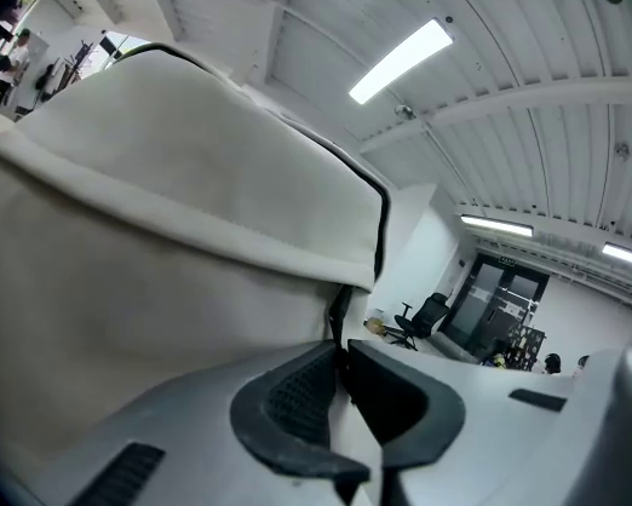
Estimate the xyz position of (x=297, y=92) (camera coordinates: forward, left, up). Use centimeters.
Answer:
(242.5, 37.4, 260.0)

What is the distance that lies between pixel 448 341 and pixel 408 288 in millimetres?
2256

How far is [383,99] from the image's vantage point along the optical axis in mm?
1751

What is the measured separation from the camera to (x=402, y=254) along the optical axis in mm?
2722

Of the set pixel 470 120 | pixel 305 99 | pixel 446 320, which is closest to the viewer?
pixel 470 120

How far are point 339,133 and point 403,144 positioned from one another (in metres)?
1.13

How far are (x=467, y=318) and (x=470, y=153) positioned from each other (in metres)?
3.77

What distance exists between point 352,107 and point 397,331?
381.0 centimetres

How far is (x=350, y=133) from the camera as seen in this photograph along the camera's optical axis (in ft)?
9.34

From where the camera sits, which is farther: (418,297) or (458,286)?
(458,286)

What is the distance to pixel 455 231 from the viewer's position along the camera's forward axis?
9.942ft

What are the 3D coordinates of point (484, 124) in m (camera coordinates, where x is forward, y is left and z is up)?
(1.143, -1.650, 1.328)

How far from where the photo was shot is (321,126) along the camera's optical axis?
2.72 metres

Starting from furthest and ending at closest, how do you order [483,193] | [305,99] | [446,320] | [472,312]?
[446,320]
[472,312]
[305,99]
[483,193]

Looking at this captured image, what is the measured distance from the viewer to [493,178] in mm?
1683

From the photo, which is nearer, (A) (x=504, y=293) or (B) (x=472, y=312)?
(A) (x=504, y=293)

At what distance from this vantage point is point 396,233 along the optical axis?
3.00 meters

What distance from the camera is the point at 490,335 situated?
2743mm

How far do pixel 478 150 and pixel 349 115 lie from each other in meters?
1.92

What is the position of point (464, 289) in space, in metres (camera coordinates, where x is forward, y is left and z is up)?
(3.678, -3.709, -0.947)

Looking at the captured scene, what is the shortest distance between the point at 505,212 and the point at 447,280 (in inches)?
76.22

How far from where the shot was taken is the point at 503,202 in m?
1.90

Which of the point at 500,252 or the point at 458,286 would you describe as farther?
the point at 458,286
